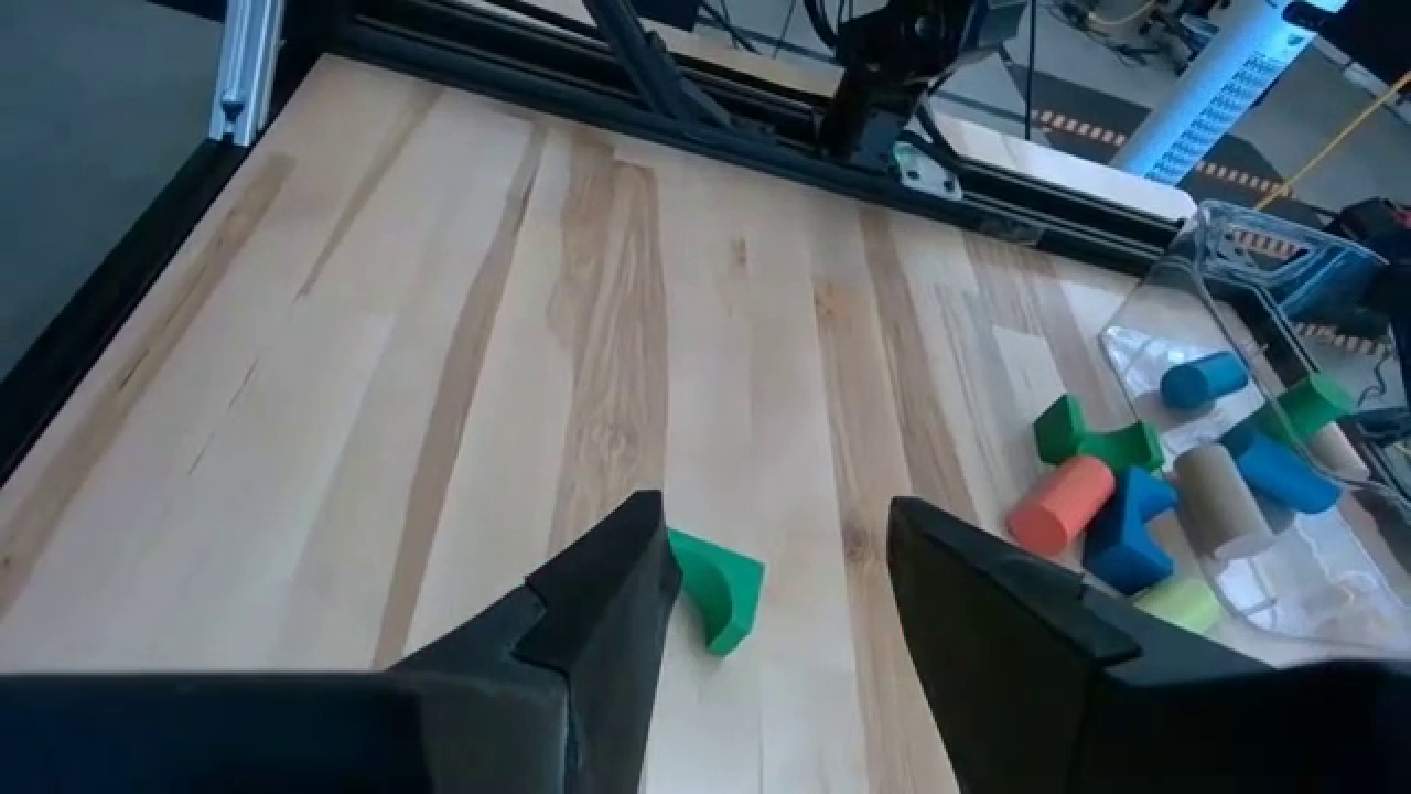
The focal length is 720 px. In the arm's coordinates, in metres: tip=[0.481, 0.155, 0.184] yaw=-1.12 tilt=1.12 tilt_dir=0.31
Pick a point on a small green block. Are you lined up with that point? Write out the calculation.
Small green block: pixel (715, 585)
Going straight down, the gripper lands: below the image
Gap right in the image ≈ 0.033 m
Gap up in the image ≈ 0.075 m
Image right, in the arm's axes = (cos(yaw), sin(yaw)) = (cos(-1.12), sin(-1.12)) = (0.436, -0.900)
Image up, in the arm's axes = (-sin(yaw), cos(yaw)) = (0.900, 0.436)
Move = gap right · image right + gap up · image up = 0.033 · (0.436, -0.900) + 0.075 · (0.900, 0.436) = (0.082, 0.003) m
New position = tip + move = (0.481, 0.155) + (0.082, 0.003) = (0.563, 0.158) m
Length of the move = √(0.082² + 0.003²) = 0.082 m
Lined up (within 0.02 m)? 0.082 ≥ 0.02, so no
